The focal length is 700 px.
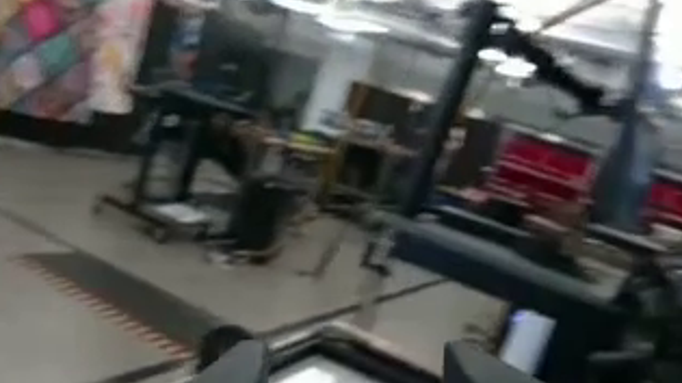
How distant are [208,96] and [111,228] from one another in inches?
43.48

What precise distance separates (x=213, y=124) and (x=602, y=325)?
14.241 feet

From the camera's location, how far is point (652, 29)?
1.140 m

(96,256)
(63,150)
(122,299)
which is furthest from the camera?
(63,150)

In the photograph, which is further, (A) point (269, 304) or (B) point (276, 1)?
(B) point (276, 1)

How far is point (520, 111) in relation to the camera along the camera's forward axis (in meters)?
4.537

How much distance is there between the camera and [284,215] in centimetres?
488.1

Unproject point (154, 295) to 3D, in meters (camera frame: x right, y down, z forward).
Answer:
(-0.958, 0.533, 3.509)

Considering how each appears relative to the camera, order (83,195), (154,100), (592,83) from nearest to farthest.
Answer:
1. (592,83)
2. (154,100)
3. (83,195)

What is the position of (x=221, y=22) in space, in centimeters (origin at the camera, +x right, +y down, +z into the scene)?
(-80.4, -111.6, 473.7)

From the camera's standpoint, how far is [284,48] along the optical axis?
18.609 ft

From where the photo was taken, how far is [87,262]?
3.664m

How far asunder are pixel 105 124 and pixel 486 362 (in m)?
6.364

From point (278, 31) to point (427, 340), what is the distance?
2.868m

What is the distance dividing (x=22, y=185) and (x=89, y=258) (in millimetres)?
1417

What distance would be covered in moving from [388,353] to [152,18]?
5.495 m

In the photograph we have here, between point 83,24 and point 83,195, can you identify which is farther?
point 83,24

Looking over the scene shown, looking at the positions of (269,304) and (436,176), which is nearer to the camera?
(436,176)

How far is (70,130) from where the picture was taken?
5913mm

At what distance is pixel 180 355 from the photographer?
2897 mm

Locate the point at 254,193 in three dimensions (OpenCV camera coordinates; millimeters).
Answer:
(-601, 21, 4791)

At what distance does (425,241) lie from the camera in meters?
1.207

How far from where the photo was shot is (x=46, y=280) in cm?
323.5
